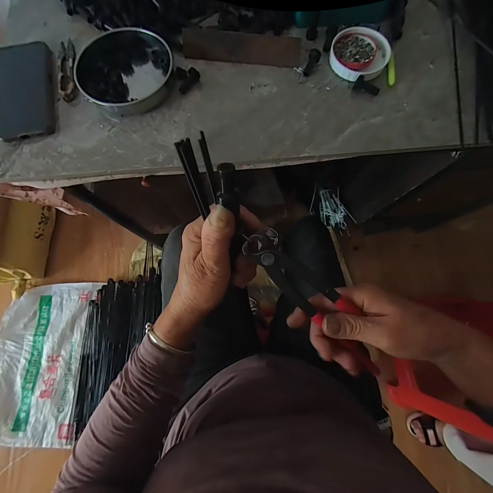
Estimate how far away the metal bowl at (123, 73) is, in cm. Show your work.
Edges: (74, 70), (173, 70)
Real span across the line of sight ≈ 14.8 cm
Span in pixels = 173 - 74 = 99 px
Focal length ≈ 240 px
Distance = focal length * real span / span in pixels = 240 * 14.8 / 99 = 35.9 cm
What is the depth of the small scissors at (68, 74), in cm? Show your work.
Edges: (67, 38), (70, 102)
Real span across the line of sight ≈ 10.1 cm
Span in pixels = sqrt((70 - 67)^2 + (102 - 38)^2) = 64 px
Distance = focal length * real span / span in pixels = 240 * 10.1 / 64 = 37.9 cm
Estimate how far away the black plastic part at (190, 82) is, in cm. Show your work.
Edges: (198, 71), (180, 93)
Real span across the line of sight ≈ 4.4 cm
Span in pixels = sqrt((198 - 180)^2 + (93 - 71)^2) = 28 px
Distance = focal length * real span / span in pixels = 240 * 4.4 / 28 = 37.7 cm
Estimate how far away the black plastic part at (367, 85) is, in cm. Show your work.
Edges: (355, 81), (376, 95)
Real span across the line of sight ≈ 3.9 cm
Span in pixels = sqrt((376 - 355)^2 + (95 - 81)^2) = 25 px
Distance = focal length * real span / span in pixels = 240 * 3.9 / 25 = 37.4 cm
